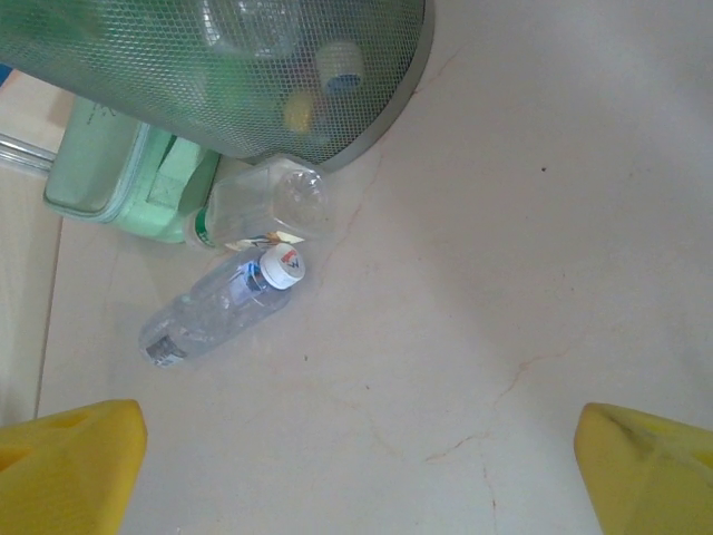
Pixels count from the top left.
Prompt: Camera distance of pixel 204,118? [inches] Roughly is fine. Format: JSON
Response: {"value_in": 11}

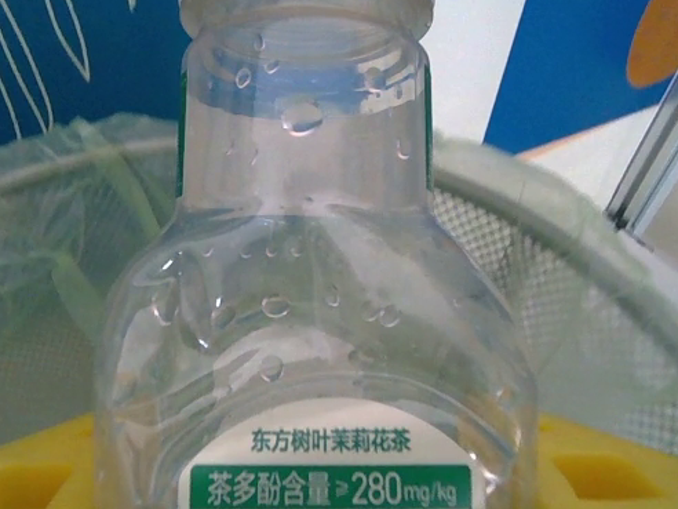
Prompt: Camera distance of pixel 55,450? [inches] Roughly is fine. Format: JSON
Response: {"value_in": 3}

